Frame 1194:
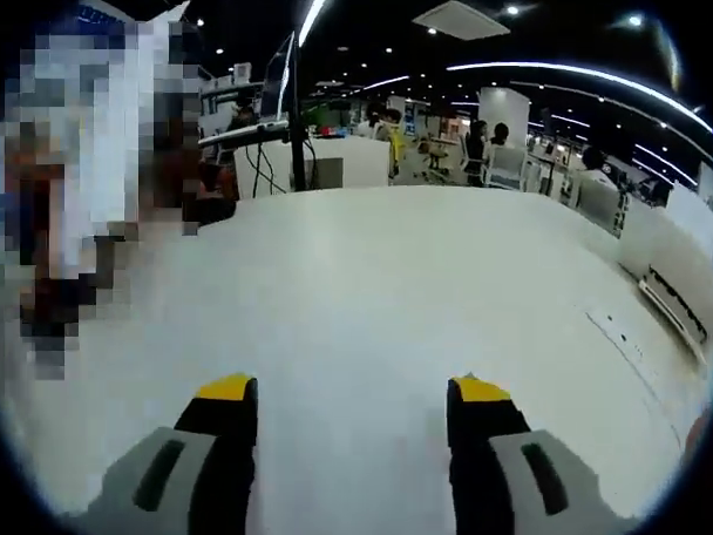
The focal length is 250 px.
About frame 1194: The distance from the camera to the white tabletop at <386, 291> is 217 mm.
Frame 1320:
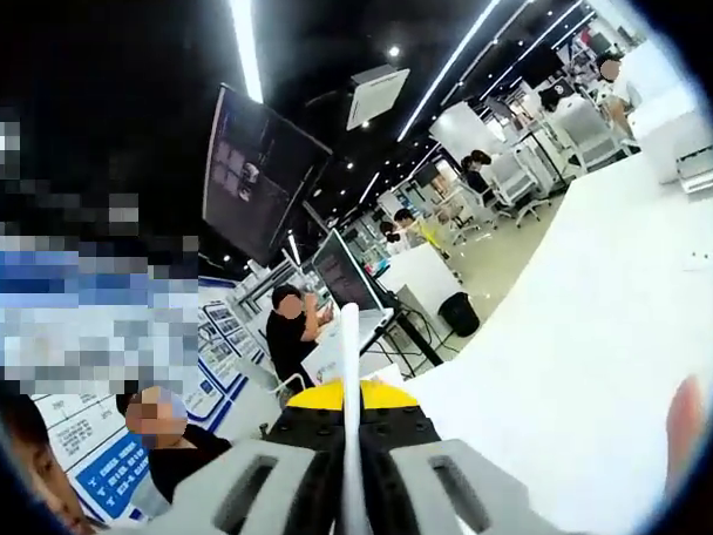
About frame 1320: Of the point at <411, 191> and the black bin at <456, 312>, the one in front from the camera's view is the black bin at <456, 312>.
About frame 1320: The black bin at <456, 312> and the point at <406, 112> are 4083 mm apart.
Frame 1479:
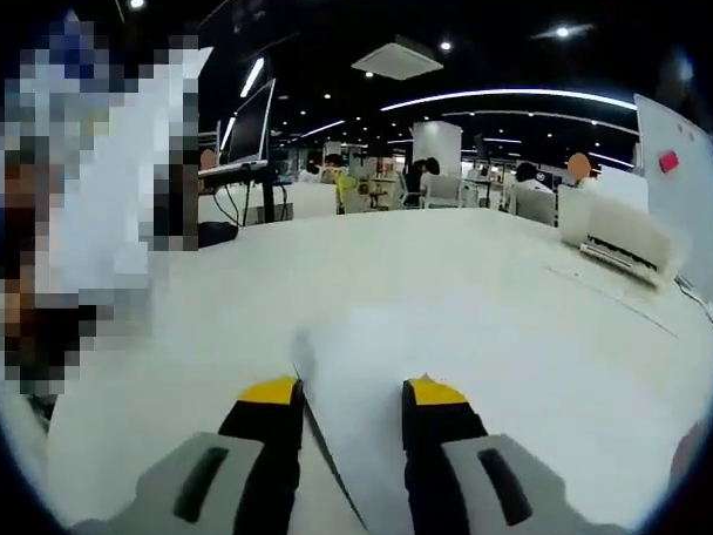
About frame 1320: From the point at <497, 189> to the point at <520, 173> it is 377 mm.
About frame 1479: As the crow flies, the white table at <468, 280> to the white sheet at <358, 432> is 212 mm.
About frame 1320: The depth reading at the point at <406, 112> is 4067 mm.
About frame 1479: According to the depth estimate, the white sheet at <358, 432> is 96 mm from the camera.
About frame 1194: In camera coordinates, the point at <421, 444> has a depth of 104 mm.
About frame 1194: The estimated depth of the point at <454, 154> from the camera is 3902 mm.
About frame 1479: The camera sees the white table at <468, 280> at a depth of 257 mm.
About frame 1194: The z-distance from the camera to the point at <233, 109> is 3303 mm.
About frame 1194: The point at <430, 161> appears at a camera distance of 3981 mm.
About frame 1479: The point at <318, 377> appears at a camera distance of 129 mm.
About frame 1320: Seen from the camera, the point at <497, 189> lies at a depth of 2592 mm.
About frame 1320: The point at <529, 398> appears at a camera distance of 250 mm.
